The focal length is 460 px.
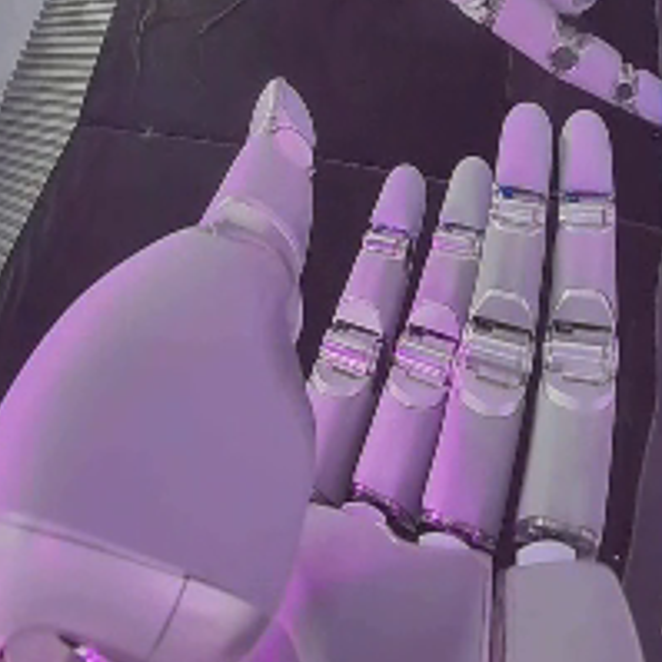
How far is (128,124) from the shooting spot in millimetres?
960

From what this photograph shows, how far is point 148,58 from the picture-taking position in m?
0.983

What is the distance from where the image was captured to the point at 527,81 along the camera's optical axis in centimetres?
73.9

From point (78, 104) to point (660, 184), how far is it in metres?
1.388

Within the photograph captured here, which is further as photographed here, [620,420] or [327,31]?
[327,31]

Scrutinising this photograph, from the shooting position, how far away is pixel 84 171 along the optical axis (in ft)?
3.174

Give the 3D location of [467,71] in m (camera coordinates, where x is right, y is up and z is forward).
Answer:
(0.264, 0.374, 0.770)

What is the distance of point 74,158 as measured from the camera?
3.233 ft

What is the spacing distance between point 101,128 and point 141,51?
19.5 centimetres

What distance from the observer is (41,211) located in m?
0.985

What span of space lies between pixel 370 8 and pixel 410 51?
0.129 metres

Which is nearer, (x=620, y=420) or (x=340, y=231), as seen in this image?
(x=620, y=420)

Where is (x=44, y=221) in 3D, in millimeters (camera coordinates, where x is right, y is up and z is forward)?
(-717, 207, 973)

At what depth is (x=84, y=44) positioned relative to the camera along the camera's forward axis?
1116mm

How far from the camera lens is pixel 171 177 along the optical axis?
0.894m

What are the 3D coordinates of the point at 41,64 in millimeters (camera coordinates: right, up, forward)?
(-937, 684, 1164)

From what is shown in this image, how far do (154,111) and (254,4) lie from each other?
0.312m

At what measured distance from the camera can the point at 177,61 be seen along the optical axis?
0.953 m

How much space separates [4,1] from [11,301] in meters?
1.211

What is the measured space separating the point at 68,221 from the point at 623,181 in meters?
1.166
